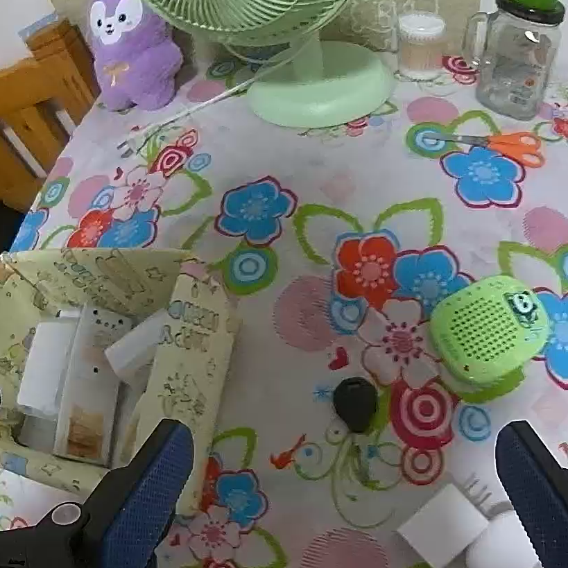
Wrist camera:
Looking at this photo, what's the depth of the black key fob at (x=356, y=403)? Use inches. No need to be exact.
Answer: around 12 in
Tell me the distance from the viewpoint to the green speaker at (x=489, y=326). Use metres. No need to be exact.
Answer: around 0.31 m
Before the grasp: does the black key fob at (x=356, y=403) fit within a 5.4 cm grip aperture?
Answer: yep
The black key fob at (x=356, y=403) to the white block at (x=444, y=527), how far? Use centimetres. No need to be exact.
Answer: around 11 cm
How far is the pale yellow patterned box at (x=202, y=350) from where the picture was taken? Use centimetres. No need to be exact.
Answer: around 26 cm
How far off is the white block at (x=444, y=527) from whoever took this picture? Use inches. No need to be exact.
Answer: around 9 in
